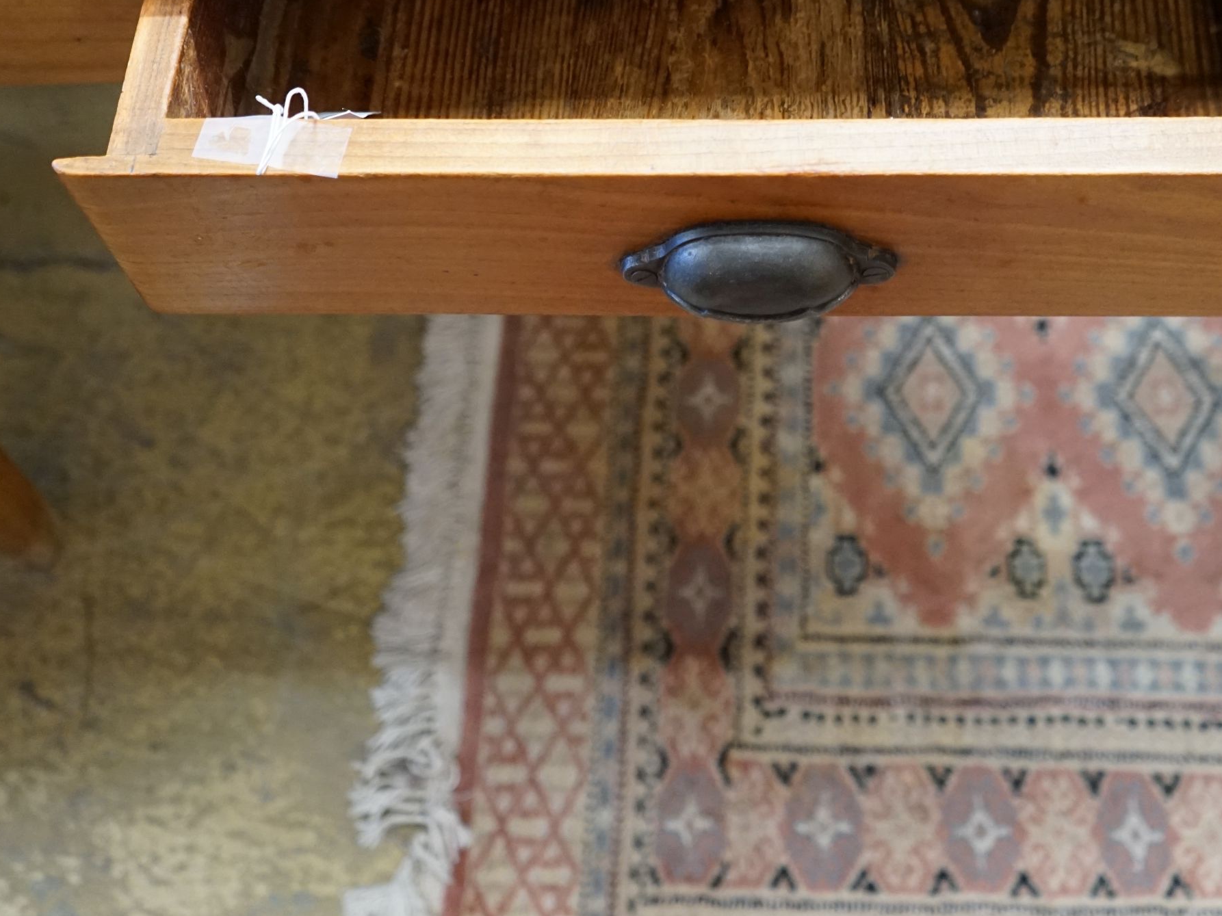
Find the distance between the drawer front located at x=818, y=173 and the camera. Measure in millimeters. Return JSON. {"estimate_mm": 682}
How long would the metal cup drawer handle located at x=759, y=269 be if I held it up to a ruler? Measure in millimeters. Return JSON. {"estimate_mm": 98}
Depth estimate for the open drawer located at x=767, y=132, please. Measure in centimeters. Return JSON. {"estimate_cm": 69.5}
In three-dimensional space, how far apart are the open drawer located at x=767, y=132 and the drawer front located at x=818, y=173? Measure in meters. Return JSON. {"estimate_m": 0.026}
